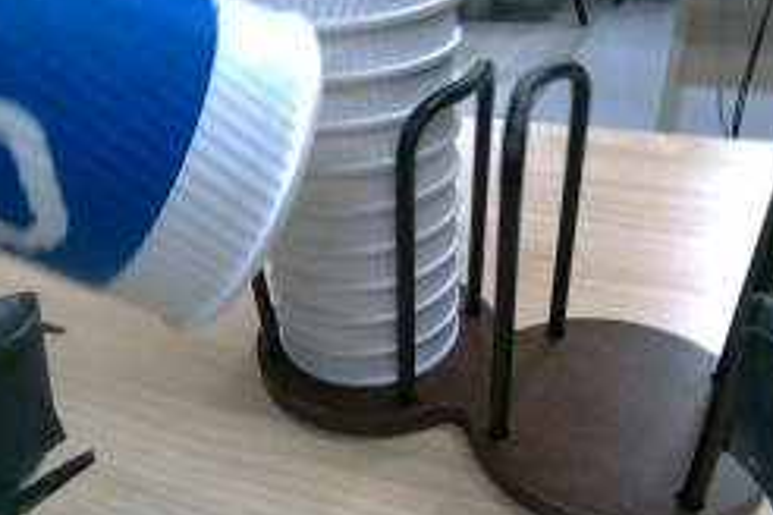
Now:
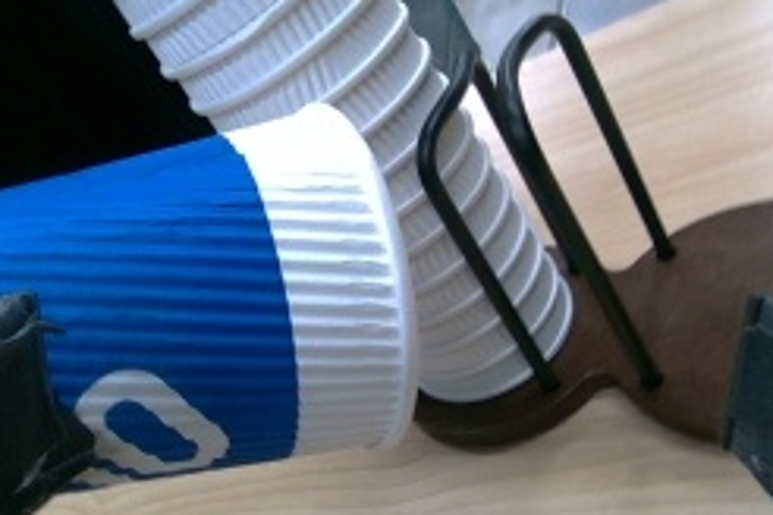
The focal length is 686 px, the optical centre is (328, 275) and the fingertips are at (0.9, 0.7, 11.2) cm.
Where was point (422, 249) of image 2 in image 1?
[361, 215]
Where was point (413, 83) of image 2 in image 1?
[428, 59]
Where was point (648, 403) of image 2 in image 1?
[484, 452]
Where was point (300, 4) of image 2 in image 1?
out of view
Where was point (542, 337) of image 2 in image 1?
[421, 352]
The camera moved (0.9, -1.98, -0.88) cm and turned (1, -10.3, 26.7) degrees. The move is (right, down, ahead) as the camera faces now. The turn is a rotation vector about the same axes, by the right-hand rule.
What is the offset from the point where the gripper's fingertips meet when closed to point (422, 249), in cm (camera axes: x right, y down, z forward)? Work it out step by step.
Match in image 1: (361, 215)
Lens distortion: small
Without the rotation = (361, 215) rotated by (-1, 10.3, -26.7) degrees = (454, 188)
Parallax in y = 188 - 249 = -61 px
Pixels from centre = 188 - 275 = -87 px
Depth = (focal length · move down - pixels from centre · move ahead) / parallax = (686 · (-1.98) - (-87) · (-0.88)) / (-61) = (-1358.28 - 76.56) / (-61) = -1434.84 / (-61) = 23.5 cm
Right of the camera = (x - centre x) · depth / focal length = (422 - 328) · 23.5 / 686 = 3.2 cm
Down from the camera = (y - centre y) · depth / focal length = (249 - 275) · 23.5 / 686 = -0.9 cm
From the fingertips = (right, down, depth) - fingertips = (3.2, -0.9, 23.5) - (0.9, 0.7, 11.2) = (2.3, -1.6, 12.3) cm
If I closed now, would that point be between the fingertips? no
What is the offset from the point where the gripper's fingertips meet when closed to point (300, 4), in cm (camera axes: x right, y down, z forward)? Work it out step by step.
Match in image 1: out of view, so can't triangulate
Estimated depth ≈ 19.5 cm
Right of the camera = (x - centre x) · depth / focal length = (300 - 328) · 19.5 / 686 = -0.8 cm
Down from the camera = (y - centre y) · depth / focal length = (4 - 275) · 19.5 / 686 = -7.7 cm
From the fingertips = (right, down, depth) - fingertips = (-0.8, -7.7, 19.5) - (0.9, 0.7, 11.2) = (-1.7, -8.4, 8.3) cm
If I closed now, would that point be between the fingertips? no
